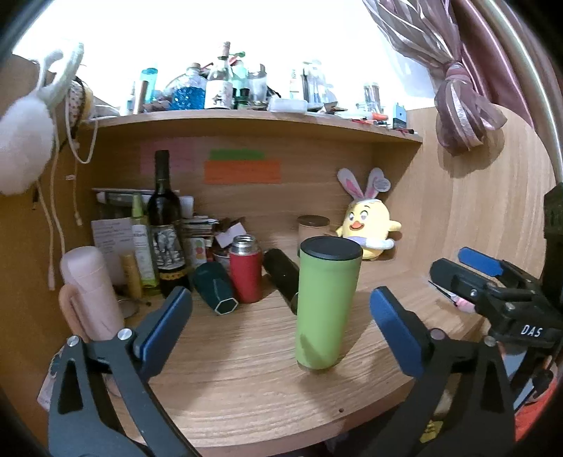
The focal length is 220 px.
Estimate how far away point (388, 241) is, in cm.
53.7
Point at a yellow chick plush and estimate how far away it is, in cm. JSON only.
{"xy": [369, 227], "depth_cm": 55.4}
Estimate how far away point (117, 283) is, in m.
0.36
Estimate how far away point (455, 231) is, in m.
0.39
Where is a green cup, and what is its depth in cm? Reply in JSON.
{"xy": [326, 306], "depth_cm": 20.6}
